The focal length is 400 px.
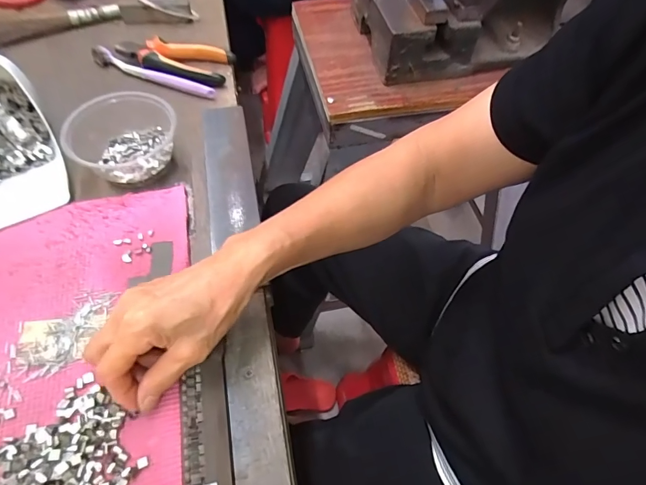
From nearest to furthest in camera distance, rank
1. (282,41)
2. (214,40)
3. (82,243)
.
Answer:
(82,243) → (214,40) → (282,41)

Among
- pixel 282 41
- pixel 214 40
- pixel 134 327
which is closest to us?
pixel 134 327

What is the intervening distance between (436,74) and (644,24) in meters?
0.403

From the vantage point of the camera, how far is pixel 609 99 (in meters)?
0.223

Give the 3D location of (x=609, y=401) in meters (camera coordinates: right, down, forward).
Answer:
(0.149, 0.082, 0.205)

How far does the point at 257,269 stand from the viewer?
0.298 metres

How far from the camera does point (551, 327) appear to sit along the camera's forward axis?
24.3 cm

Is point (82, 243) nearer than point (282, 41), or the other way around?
point (82, 243)

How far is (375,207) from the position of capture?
35.2 cm

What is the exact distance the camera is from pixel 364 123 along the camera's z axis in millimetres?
577

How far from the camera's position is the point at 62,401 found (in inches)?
11.86

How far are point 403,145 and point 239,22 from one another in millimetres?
974

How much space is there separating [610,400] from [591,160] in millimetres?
135

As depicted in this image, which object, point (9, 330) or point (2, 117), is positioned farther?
point (2, 117)

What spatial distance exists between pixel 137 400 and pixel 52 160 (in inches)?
11.13

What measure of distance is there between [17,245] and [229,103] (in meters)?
0.272

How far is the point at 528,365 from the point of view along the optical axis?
0.269m

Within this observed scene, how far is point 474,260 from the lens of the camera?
536 mm

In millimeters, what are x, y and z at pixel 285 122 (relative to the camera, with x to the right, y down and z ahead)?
(-82, -261, 878)

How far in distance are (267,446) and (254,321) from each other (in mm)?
100

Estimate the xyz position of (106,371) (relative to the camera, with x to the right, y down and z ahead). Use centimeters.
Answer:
(-14.4, 8.5, 27.0)

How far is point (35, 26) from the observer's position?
1.865 feet

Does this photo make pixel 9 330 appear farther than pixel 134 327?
Yes
